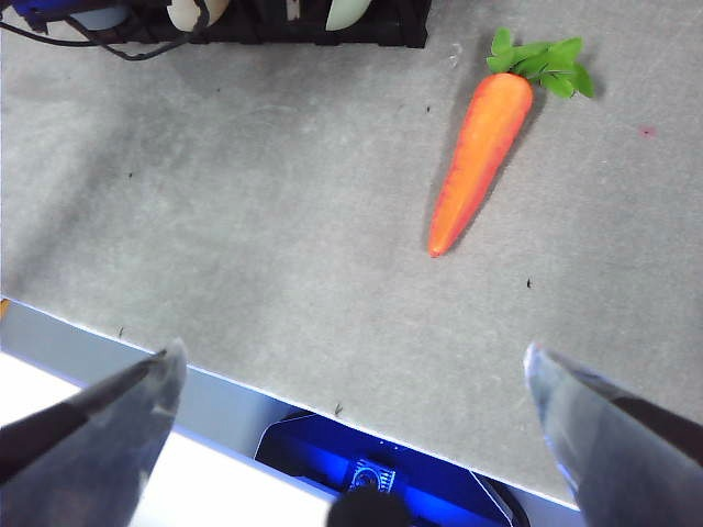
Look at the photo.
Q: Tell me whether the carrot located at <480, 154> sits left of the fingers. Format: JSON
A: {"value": false}
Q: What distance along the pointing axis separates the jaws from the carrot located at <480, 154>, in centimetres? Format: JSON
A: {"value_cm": 23.8}
